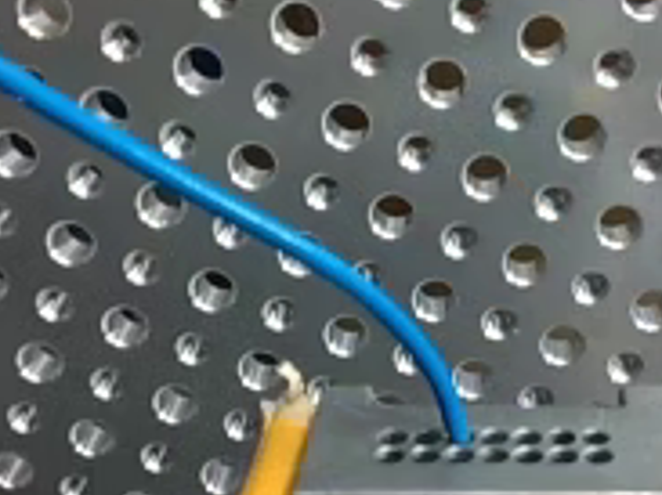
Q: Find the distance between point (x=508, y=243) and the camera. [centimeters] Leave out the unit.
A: 21.3
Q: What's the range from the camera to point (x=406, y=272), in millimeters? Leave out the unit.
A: 218
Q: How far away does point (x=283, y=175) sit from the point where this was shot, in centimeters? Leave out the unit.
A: 21.2
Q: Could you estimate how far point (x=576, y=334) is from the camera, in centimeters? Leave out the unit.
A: 22.2
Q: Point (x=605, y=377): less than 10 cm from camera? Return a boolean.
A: False
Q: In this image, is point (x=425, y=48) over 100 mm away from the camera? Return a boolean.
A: True
